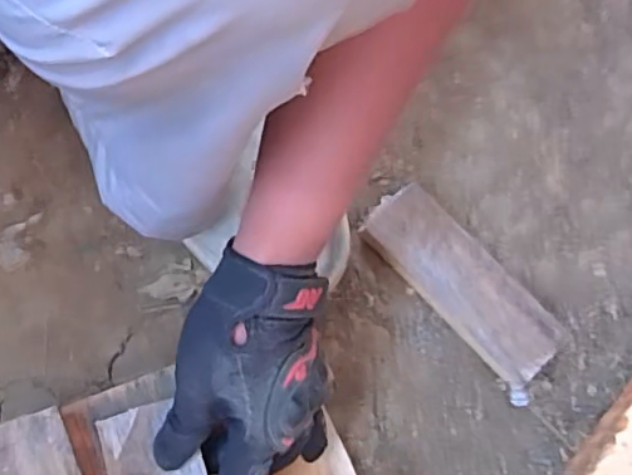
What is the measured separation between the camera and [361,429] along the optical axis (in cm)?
54.8

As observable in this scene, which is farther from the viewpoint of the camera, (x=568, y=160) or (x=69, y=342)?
(x=568, y=160)

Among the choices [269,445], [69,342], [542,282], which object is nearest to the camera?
[269,445]

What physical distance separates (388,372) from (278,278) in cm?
22.3

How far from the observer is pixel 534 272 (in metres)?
0.62

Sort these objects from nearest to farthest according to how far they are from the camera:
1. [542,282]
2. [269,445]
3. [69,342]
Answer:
[269,445] → [69,342] → [542,282]

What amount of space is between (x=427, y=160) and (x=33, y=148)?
13.19 inches

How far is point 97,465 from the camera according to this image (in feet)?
1.46

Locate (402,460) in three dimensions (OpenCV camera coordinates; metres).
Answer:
(0.064, 0.173, 0.550)

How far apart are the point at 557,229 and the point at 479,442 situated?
19.0 centimetres

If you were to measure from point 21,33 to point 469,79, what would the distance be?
18.87 inches

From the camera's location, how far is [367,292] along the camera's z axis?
591 mm

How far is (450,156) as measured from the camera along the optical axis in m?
0.63

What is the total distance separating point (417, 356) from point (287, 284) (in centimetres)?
22.7

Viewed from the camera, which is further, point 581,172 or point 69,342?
point 581,172

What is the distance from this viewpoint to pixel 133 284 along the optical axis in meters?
0.56

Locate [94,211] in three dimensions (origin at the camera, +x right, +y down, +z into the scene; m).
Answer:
(-0.184, -0.021, 0.569)

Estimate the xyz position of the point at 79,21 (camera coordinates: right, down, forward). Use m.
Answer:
(-0.065, -0.059, 0.192)

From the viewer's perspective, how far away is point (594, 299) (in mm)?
625

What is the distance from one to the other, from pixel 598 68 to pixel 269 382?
17.02 inches

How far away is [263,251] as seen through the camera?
1.270 feet

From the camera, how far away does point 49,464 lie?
1.345ft

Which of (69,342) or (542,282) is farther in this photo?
(542,282)
